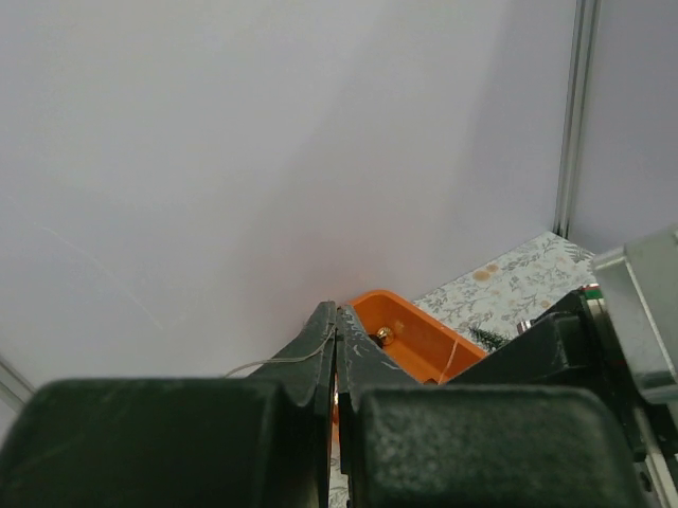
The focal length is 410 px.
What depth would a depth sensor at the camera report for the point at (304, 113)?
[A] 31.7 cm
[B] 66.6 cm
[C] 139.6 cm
[B] 66.6 cm
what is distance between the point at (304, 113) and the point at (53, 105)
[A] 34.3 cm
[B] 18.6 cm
[A] 34.3 cm
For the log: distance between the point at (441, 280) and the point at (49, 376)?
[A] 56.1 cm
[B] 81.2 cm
[B] 81.2 cm
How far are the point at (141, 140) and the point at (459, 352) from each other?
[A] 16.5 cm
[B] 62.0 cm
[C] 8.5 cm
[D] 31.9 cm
[B] 62.0 cm
